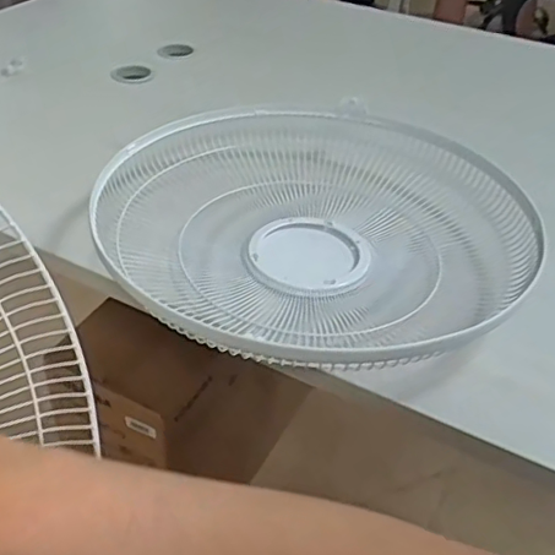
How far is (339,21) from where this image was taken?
45.20 inches

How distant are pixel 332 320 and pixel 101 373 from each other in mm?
380

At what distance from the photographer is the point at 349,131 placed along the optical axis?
0.89 metres

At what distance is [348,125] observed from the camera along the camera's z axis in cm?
88.8

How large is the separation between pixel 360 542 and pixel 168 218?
1.520ft

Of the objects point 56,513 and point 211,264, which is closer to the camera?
point 56,513

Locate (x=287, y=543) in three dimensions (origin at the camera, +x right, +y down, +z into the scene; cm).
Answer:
(0.5, 13.3, 34.9)

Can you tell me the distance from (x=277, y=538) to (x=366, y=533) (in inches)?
1.99

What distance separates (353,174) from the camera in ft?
2.89

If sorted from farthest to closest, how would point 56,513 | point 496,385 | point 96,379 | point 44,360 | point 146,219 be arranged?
point 96,379
point 146,219
point 496,385
point 44,360
point 56,513

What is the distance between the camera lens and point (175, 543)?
336mm

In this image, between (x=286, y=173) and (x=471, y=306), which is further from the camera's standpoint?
(x=286, y=173)

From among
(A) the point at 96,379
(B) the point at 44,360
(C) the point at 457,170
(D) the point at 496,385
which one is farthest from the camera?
(A) the point at 96,379

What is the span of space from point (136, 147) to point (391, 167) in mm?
314

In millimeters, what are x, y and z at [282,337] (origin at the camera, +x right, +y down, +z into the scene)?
(4, 55, 643)

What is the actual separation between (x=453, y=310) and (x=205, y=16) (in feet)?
2.50

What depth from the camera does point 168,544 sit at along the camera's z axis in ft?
1.10

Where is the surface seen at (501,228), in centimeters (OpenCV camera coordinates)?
(23.6, -5.2, 75.2)

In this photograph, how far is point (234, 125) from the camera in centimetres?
85.9

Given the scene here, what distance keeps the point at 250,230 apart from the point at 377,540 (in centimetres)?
43.3

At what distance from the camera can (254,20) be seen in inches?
47.05

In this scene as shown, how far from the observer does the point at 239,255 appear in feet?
2.38

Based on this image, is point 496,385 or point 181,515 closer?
point 181,515
